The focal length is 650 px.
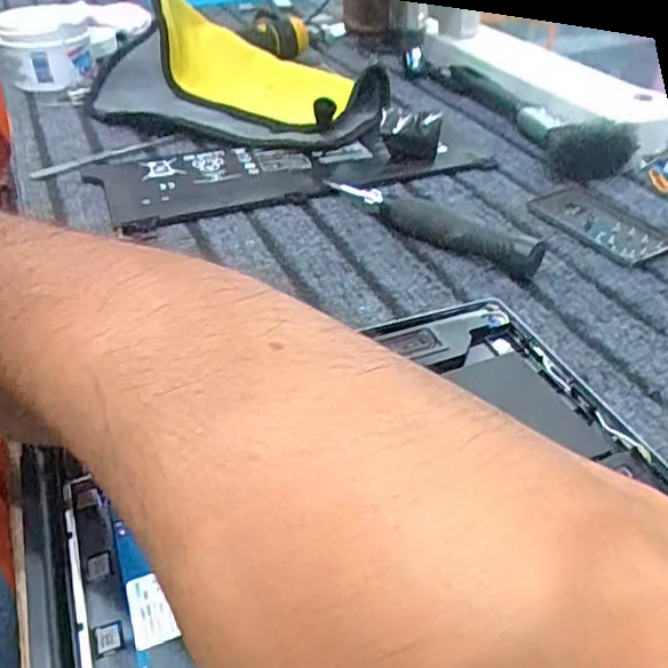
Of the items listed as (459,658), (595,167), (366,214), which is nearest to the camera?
(459,658)

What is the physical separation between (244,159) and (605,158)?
24.1cm

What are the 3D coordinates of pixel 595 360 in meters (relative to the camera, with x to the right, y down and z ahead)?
(0.118, 0.012, 0.293)

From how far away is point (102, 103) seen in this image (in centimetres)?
51.5

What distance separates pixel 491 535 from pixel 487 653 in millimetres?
14

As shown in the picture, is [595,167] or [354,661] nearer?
[354,661]

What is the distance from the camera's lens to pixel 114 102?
501 mm

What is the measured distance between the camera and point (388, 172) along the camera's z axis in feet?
1.479

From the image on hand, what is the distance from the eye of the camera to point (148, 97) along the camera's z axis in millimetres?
516

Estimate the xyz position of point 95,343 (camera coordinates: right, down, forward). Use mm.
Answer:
(-39, 2, 105)

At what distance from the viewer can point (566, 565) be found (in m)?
0.085

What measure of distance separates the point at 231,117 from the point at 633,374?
35.5cm

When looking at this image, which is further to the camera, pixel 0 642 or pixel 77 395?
pixel 0 642

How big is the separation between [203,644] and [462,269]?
0.920 feet

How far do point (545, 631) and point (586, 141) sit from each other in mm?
406

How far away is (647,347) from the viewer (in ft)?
0.980

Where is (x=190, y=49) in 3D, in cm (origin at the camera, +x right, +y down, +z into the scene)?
(-11.8, -23.3, 53.3)

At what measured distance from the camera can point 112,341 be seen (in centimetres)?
10.4

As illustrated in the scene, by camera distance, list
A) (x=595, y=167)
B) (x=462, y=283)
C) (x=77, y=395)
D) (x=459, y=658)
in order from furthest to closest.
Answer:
1. (x=595, y=167)
2. (x=462, y=283)
3. (x=77, y=395)
4. (x=459, y=658)

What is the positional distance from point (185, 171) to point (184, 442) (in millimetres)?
370

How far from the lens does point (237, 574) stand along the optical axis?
0.302 ft

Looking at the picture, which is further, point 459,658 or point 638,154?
point 638,154

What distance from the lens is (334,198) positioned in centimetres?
40.9
